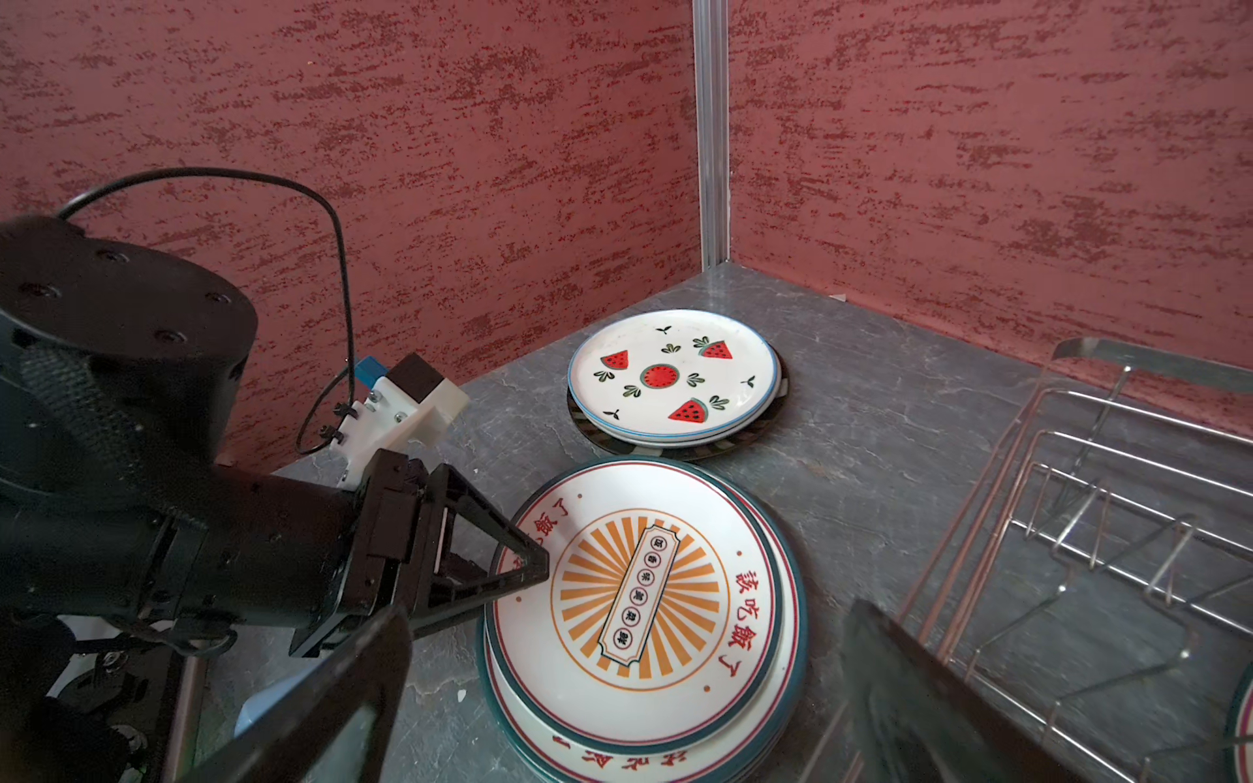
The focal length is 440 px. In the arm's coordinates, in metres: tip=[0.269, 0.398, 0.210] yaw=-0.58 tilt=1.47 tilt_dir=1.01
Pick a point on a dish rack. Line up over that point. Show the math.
Dish rack: at (1081, 596)
Where the gripper would land: below the picture
Gap right in the picture ≈ 0.255 m
Gap up in the picture ≈ 0.104 m
Picture right, in the arm's axes = (cos(yaw), sin(yaw)) = (cos(-0.58), sin(-0.58)) = (0.836, -0.548)
Picture up, in the arm's axes = (-sin(yaw), cos(yaw)) = (0.548, 0.836)
Move = gap right * picture right + gap up * picture up = 0.255 * (0.836, -0.548) + 0.104 * (0.548, 0.836) = (0.270, -0.053) m
Goal = tip + move = (0.269, 0.398) + (0.270, -0.053) = (0.539, 0.345) m
Distance to move = sqrt(0.270^2 + (-0.053)^2) = 0.275 m
Lined up before the move (within 0.02 m)? 0.275 >= 0.02, so no
